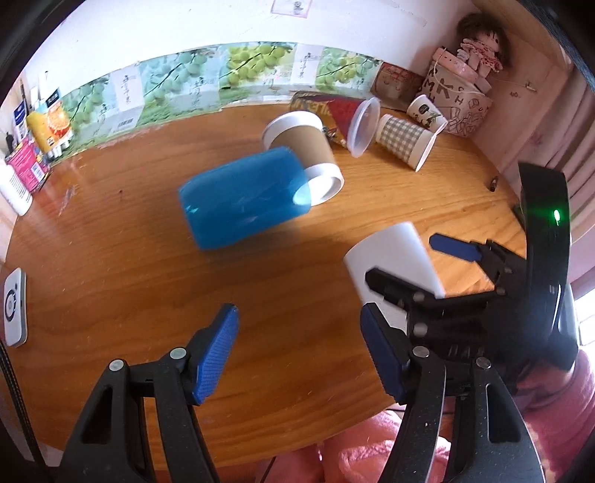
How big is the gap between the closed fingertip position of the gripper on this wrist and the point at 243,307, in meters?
0.065

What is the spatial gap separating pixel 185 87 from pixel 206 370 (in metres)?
0.477

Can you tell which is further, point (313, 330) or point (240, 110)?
point (240, 110)

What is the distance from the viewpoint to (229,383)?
0.145 metres

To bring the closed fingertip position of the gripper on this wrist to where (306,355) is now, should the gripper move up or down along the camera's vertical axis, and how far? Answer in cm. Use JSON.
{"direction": "down", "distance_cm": 4.9}

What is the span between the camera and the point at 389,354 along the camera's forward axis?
7.6 centimetres

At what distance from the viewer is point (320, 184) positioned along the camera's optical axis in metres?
0.208

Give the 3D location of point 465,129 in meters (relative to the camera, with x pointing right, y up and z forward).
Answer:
(0.482, 0.346, 0.461)

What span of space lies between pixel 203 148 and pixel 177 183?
0.218ft

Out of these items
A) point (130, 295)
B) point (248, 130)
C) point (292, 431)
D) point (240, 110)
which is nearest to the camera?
point (292, 431)

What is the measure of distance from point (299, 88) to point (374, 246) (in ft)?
1.348

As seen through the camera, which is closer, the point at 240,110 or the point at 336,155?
the point at 336,155

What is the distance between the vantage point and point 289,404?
0.475 ft

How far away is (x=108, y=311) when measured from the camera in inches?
5.81

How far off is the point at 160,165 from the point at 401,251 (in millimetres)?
283

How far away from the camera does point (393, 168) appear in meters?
0.306

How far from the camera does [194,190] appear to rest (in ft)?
0.516

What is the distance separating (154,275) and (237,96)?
35.1 cm

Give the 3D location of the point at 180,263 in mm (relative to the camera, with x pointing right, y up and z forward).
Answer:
(-105, -13, 184)

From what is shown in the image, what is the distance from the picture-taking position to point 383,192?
0.897 ft

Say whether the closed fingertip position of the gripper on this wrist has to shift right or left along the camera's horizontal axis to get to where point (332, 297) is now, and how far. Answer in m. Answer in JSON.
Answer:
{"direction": "right", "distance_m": 0.030}

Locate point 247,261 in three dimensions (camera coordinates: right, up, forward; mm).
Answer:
(-44, -11, 197)

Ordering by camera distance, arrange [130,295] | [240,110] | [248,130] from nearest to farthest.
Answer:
[130,295], [248,130], [240,110]

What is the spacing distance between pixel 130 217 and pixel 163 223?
46 mm

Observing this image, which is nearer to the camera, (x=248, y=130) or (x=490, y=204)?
(x=248, y=130)

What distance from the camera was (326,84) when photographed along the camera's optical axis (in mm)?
424

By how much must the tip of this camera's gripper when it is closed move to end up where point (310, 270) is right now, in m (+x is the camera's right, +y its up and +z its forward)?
(0.011, 0.015, 0.073)
